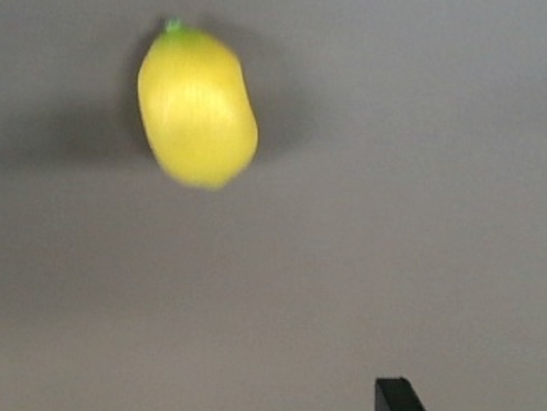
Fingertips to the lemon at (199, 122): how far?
about 18.8 cm

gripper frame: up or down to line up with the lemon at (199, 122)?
up

